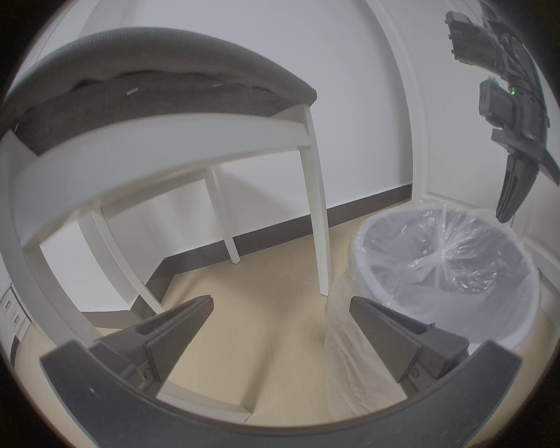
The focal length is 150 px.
Check whether the distance from the camera to the spot at x=375, y=230 is below 10 cm. True or false?
False.
Check whether the distance from the camera to the spot at x=371, y=101 is below 30 cm. True or false?
False.
Check whether the distance from the camera to the spot at x=355, y=280 is below 26 cm. True or false?
True.
